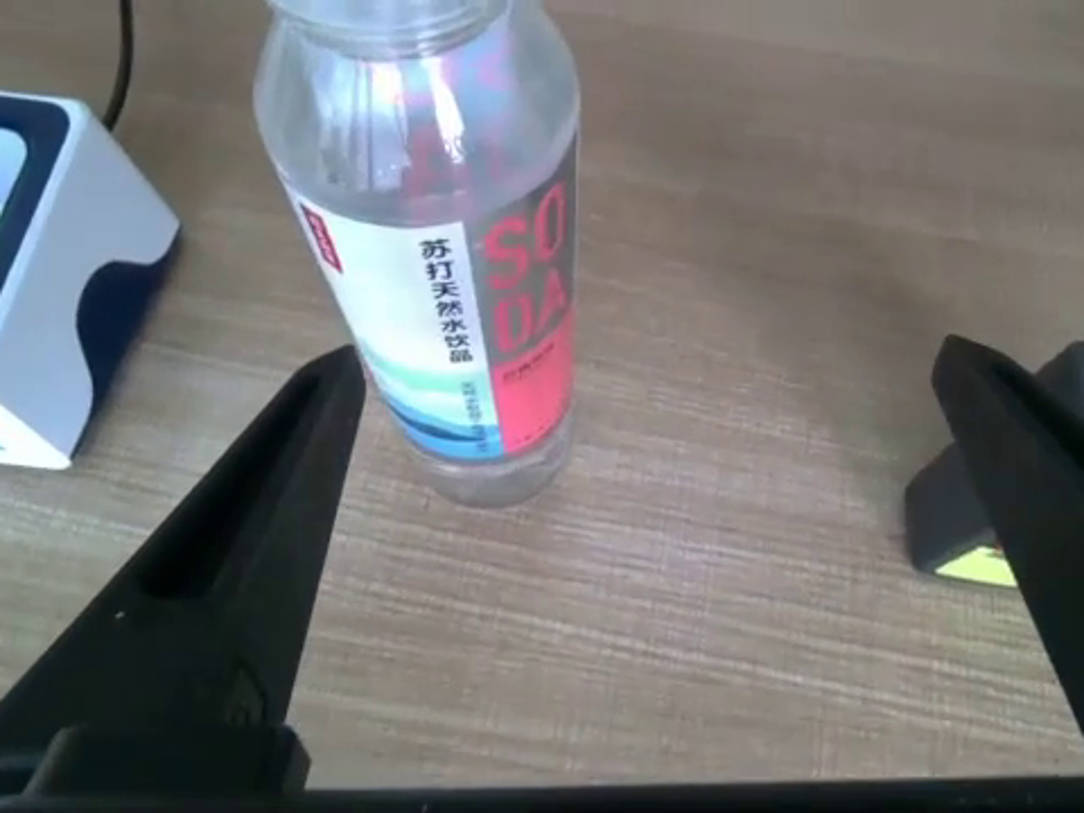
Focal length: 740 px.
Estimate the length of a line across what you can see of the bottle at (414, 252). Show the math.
True size ≈ 5.0 cm
Edges: (315, 252), (574, 252)
Size in pixels = 574 - 315 = 259 px
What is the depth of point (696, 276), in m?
0.30
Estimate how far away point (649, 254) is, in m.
0.30
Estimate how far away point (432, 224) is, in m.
0.12
